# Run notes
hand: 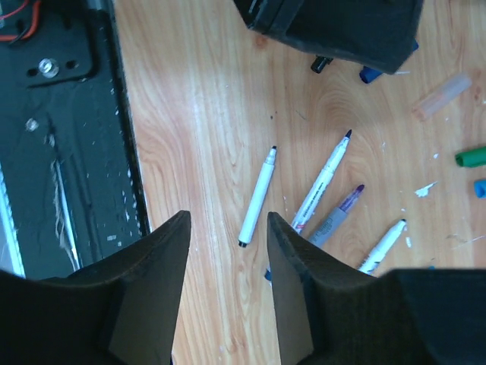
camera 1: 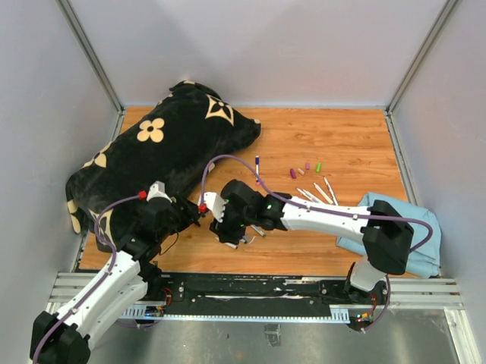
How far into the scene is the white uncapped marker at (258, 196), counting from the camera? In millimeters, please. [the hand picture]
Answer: 238
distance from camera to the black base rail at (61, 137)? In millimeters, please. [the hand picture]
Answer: 253
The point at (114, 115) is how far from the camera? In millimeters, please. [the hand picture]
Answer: 248
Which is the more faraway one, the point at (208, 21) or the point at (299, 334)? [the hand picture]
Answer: point at (208, 21)
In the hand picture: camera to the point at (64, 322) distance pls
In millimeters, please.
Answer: 49
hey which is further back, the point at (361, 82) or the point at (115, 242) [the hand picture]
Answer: point at (115, 242)
